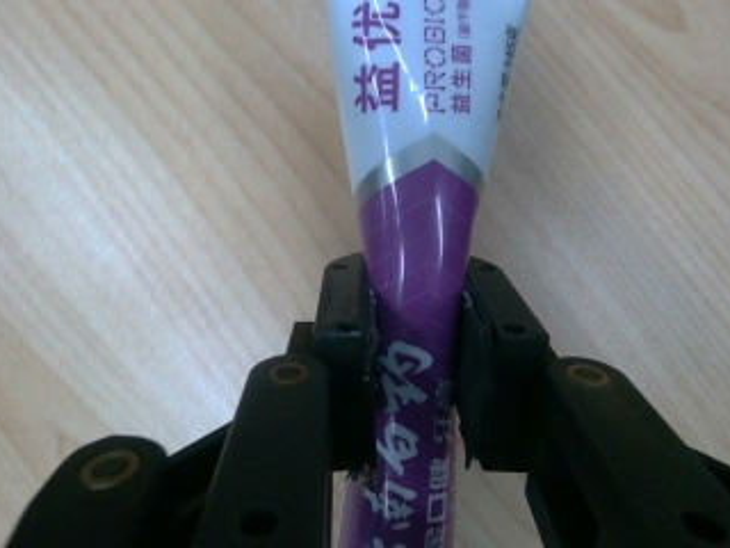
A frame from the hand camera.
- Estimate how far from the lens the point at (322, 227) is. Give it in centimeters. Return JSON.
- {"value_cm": 14.8}
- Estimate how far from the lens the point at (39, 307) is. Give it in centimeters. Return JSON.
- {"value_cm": 14.4}
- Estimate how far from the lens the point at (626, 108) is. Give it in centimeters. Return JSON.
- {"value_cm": 15.1}
